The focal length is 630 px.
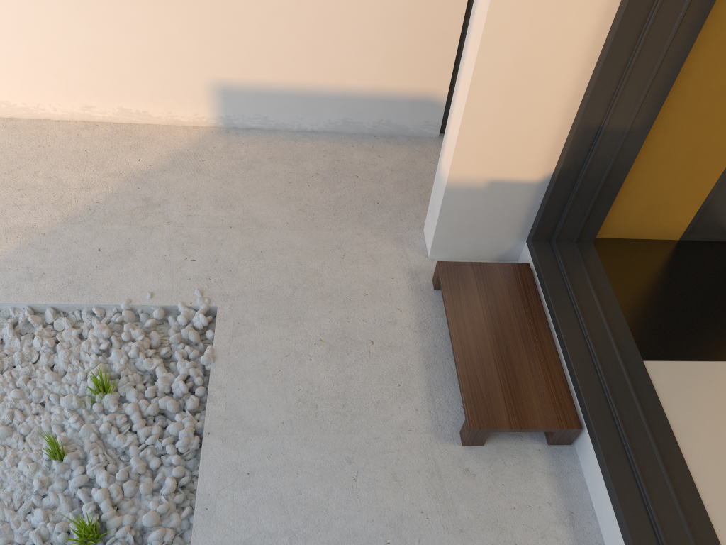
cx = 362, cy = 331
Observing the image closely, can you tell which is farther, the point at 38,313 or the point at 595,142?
the point at 38,313

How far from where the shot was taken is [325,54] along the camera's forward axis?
262cm

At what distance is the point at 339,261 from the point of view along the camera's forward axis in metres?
2.38

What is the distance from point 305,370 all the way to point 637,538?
1075 mm

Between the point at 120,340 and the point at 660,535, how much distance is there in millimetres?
1726

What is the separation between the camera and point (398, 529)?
5.69 feet

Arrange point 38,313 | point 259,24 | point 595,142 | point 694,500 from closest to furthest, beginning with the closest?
point 694,500, point 595,142, point 38,313, point 259,24

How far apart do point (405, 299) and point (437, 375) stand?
344 mm

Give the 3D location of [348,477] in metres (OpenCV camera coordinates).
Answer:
(-0.04, 0.42, 1.82)

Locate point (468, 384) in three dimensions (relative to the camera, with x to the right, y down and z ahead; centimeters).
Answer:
(33, 16, 194)

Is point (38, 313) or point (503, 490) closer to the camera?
point (503, 490)

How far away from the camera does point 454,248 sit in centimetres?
240

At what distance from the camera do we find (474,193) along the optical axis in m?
2.20

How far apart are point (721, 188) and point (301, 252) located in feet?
5.10

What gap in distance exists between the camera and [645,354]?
6.72 ft

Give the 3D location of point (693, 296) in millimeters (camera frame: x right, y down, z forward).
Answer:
(1186, -127, 2244)

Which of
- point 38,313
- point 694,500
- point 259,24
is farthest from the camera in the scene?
point 259,24

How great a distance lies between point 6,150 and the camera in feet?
8.56

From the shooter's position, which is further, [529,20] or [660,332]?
[660,332]

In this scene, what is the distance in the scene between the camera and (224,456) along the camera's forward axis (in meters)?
1.82

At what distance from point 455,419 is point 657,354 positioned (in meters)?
0.71

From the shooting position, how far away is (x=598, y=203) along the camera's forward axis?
222 centimetres

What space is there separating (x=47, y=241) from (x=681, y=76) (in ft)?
7.24
